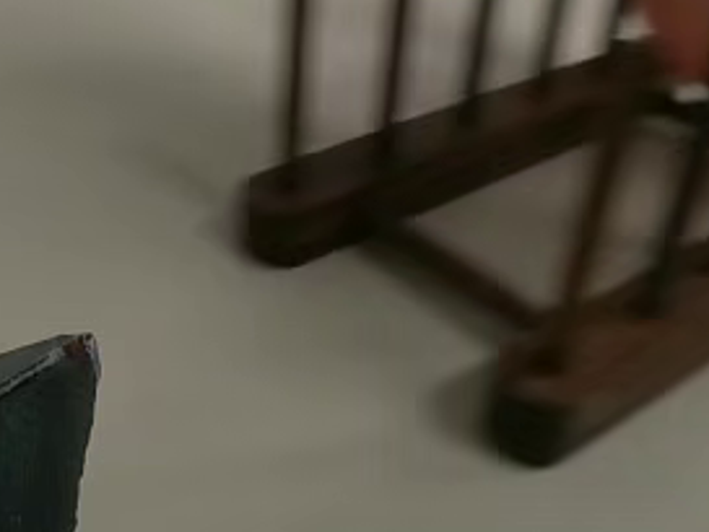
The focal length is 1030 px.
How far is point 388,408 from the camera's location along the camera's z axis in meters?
0.230

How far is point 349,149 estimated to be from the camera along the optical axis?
29.6 cm

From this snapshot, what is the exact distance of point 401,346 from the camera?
250mm

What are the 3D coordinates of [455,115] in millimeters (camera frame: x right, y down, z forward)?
(31, -47, 319)

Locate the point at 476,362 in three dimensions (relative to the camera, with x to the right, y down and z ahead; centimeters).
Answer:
(2.9, 2.3, 24.8)

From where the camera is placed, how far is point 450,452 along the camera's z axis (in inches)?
8.69

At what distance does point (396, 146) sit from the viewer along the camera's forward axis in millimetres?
294

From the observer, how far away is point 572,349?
0.217 metres

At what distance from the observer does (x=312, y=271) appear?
0.273 metres

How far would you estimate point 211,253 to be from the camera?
27.5cm

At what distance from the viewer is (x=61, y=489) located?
90 millimetres

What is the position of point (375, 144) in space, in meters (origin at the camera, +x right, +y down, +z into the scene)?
(0.006, -0.035, 0.295)

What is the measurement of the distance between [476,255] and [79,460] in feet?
0.661
